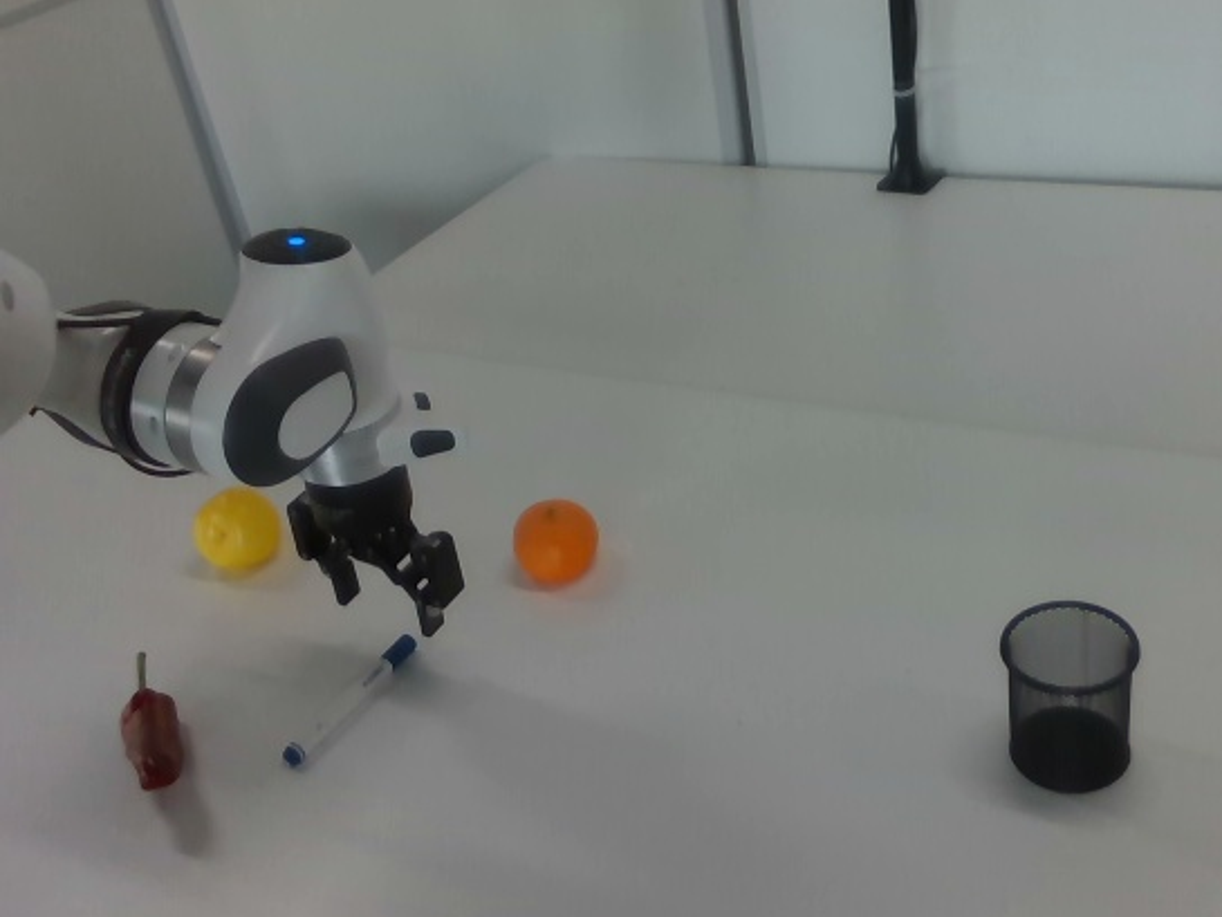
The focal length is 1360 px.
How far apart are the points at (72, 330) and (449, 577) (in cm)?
34.1
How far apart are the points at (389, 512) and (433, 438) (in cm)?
7.3
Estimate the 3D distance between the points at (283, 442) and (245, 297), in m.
0.10
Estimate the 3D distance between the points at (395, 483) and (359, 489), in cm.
3.1
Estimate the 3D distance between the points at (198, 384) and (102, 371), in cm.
7.3
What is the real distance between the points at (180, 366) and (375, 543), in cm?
24.3
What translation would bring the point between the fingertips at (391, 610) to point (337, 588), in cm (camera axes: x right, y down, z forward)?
-4.3, -1.9, -0.4
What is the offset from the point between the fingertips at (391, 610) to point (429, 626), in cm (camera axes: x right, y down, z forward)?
3.8, 1.0, -2.8
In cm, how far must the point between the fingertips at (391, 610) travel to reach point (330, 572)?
5.8
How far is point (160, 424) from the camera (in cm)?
86.0
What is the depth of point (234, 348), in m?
0.86
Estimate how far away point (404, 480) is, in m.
1.04
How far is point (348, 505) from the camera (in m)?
1.00
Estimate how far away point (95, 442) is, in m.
0.91
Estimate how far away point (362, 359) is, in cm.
93.6
